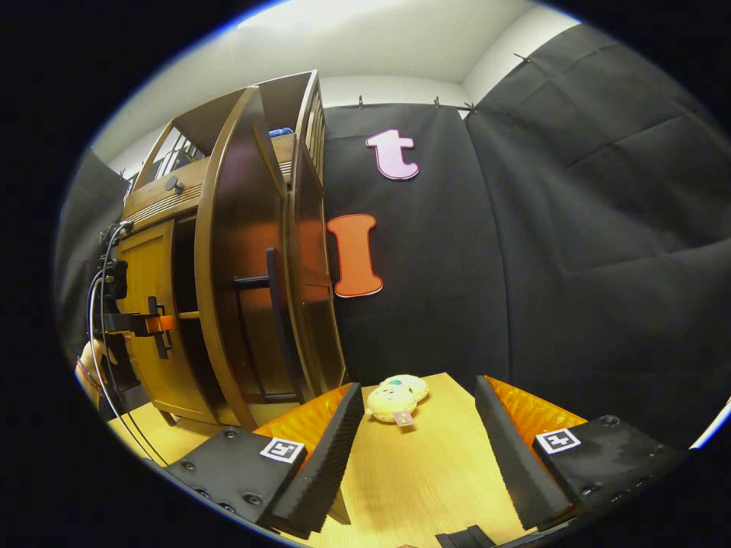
<question>How much distance separates the camera from the surface at (x=483, y=441), in m? Round it.</question>
<answer>0.35 m.</answer>
<question>what depth is the small plush toy @ (x=394, y=397) at
[m] Round it.</question>
<answer>0.56 m.</answer>
<question>The surface at (x=448, y=366): more than 1.5 m from the lens or not? True or false?</question>
<answer>False.</answer>
<question>Is the surface at (x=521, y=140) or the surface at (x=413, y=119) the nearer one?</question>
<answer>The surface at (x=521, y=140).</answer>
<question>what is distance of the surface at (x=308, y=356) to the camera
[m] Round it.</question>
<answer>0.41 m.</answer>
<question>Is the distance from the camera to the surface at (x=609, y=355) greater than the distance to the surface at (x=534, y=312)? True or false?</question>
<answer>False.</answer>
<question>How far is the surface at (x=483, y=441) located from the small plush toy @ (x=394, y=397), in m? Round it.</question>
<answer>0.27 m.</answer>
